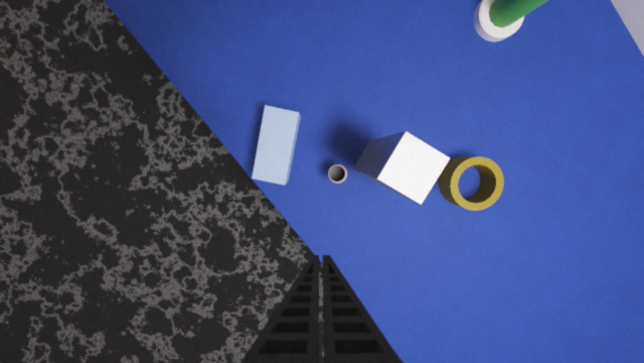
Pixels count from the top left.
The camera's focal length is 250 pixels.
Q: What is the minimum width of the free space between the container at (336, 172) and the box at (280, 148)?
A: Approximately 7.6 centimeters
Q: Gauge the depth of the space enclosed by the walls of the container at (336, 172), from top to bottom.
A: Approximately 4.2 centimeters
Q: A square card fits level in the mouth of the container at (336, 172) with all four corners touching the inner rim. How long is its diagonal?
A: Approximately 3.0 centimeters
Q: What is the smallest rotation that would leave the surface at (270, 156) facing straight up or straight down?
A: Approximately 0 degrees
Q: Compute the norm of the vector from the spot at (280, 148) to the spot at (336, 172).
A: Approximately 13.0 centimeters
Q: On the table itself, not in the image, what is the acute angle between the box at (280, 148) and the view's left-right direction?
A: Approximately 78 degrees
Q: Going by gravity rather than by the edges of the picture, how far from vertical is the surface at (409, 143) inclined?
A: Approximately 90 degrees
